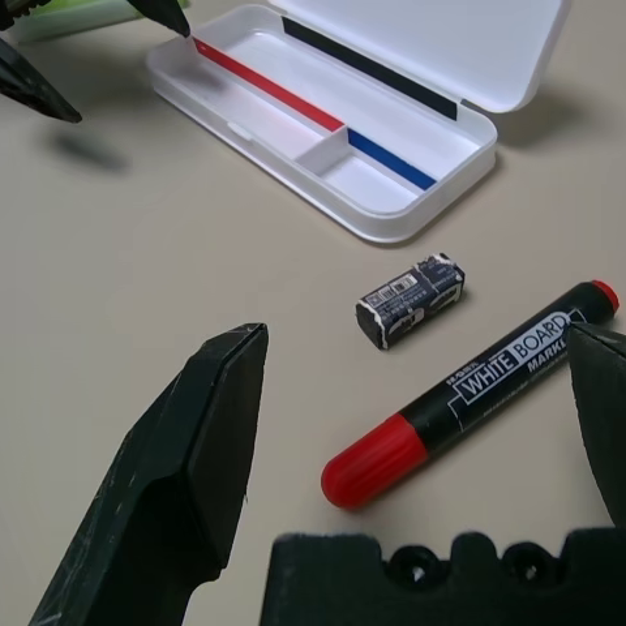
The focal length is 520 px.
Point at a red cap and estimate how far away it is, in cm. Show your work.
Pixel: (376, 462)
Edge pixels: (327, 498), (415, 432)
Apparent size = √((415 - 327)² + (498 - 432)²) = 110 px
Real size ≈ 3.3 cm
Depth = focal length · real size / apparent size = 520 · 3.3 / 110 = 15.6 cm
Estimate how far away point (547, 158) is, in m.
0.249
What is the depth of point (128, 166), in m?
0.257
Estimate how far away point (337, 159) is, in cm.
25.1
